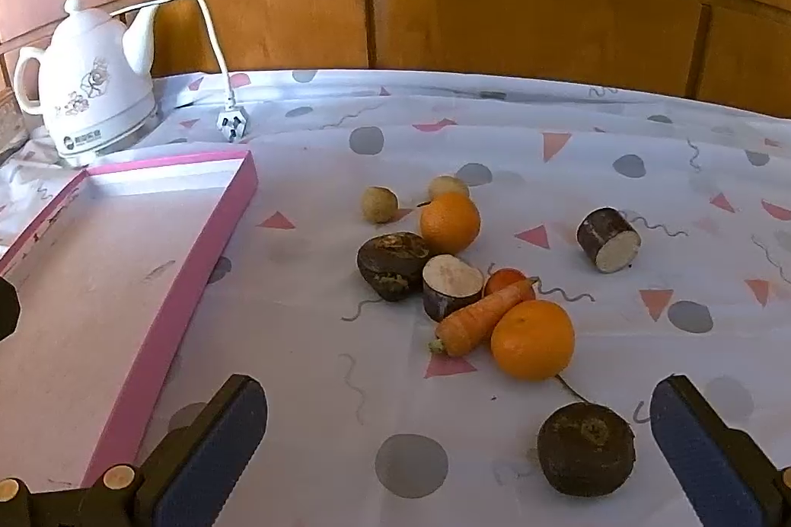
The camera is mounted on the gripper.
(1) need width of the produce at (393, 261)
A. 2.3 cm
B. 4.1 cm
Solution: B
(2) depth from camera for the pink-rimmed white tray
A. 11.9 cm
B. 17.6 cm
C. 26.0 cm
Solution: C
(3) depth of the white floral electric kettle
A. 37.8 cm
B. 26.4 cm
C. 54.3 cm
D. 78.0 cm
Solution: A
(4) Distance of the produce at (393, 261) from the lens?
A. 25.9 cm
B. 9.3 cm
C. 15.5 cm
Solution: A
